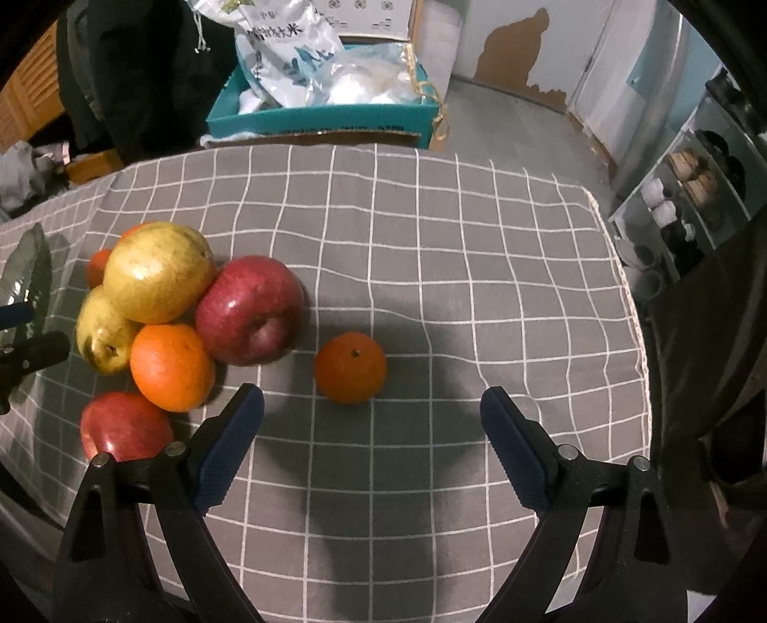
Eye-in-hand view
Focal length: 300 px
Prompt: When the wrist drifts left in the image from above the pear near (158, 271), is it going toward or away from the small orange near (350, 366)?
Response: Away from

Prompt: Taking max over x of the image's centre point and the pear, which would be picked, the object or the centre?
Response: The centre

Prompt: Suppose a robot must pull the red apple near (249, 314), not push it, so it ends up further off-centre in the image. Which side of the red apple should the gripper hold, right or left?
Response: Left

